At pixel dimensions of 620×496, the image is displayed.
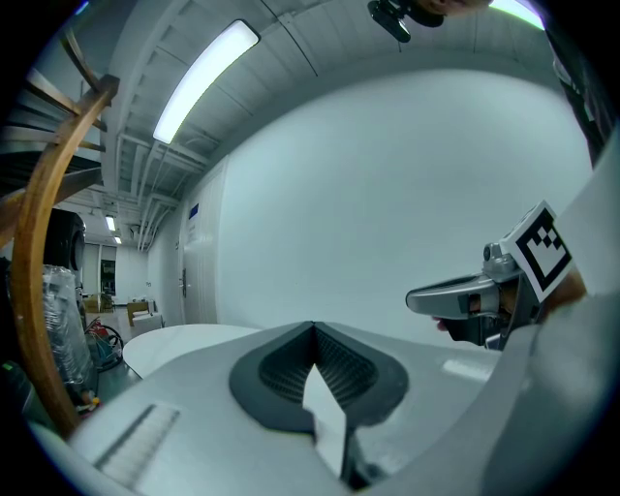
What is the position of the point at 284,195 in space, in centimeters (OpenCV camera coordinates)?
(-14.4, -27.8, 70.1)

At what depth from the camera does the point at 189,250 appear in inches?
48.67

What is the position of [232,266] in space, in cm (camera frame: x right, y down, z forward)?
(-49.7, 10.3, 84.1)

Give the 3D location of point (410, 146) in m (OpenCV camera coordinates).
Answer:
(0.387, -0.414, 0.447)

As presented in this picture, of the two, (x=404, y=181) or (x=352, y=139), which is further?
(x=352, y=139)

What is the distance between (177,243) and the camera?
1.448 meters

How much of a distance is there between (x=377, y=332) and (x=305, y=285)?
0.334 m

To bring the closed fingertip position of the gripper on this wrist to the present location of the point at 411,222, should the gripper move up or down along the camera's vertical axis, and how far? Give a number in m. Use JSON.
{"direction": "up", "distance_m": 0.150}

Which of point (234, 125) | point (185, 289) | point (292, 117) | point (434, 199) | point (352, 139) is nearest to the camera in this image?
point (434, 199)

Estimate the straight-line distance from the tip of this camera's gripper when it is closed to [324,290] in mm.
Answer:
472

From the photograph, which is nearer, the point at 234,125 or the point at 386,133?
the point at 386,133

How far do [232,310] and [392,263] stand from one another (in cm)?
91.8

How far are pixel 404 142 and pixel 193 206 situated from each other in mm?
1874

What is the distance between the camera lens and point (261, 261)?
28.90 inches

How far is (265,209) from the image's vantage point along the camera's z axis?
0.750 m

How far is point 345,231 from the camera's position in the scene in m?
0.549

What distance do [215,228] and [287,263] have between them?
2.425 ft

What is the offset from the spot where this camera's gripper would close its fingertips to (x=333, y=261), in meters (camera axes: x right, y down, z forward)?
(0.073, -0.012, 0.451)

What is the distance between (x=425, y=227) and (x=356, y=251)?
0.256 meters

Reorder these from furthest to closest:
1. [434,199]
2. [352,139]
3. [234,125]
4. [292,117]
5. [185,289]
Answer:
[185,289] > [234,125] > [292,117] > [352,139] > [434,199]

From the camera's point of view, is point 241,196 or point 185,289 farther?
point 185,289

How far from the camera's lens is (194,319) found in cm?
112.7

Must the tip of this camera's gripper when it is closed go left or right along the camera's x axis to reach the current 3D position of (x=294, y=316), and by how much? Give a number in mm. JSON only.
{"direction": "left", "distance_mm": 93}

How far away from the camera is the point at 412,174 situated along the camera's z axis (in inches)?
17.55

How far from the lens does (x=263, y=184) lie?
0.781 m

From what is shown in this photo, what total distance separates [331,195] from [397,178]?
26.7 centimetres

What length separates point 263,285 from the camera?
28.13 inches
